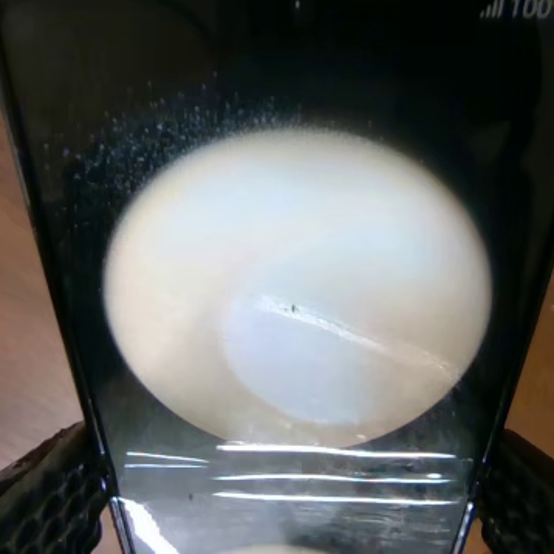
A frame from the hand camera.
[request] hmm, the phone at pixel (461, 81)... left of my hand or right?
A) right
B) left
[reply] A
